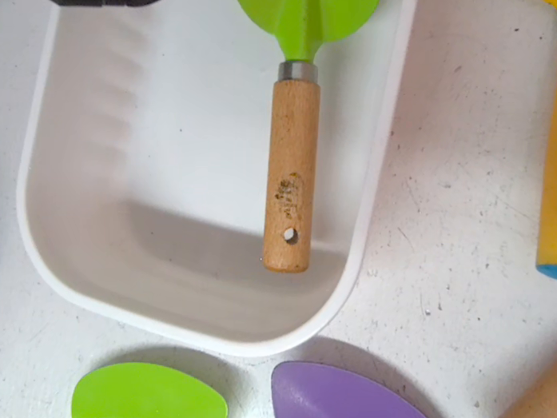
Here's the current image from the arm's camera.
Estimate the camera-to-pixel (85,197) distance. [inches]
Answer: Looking through the camera, pixel (85,197) is about 11.8in away.
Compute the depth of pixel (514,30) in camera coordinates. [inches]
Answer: In camera coordinates, pixel (514,30) has a depth of 10.0in.
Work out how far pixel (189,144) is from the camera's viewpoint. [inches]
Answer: The estimated depth of pixel (189,144) from the camera is 11.9in.
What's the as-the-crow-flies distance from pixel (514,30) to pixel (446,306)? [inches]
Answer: Straight-line distance, pixel (514,30) to pixel (446,306): 5.1in.
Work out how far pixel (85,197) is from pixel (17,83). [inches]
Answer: The direct distance between pixel (85,197) and pixel (17,83) works out to 3.7in.
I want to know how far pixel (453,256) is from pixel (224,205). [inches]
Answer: Straight-line distance, pixel (453,256) to pixel (224,205): 4.8in.
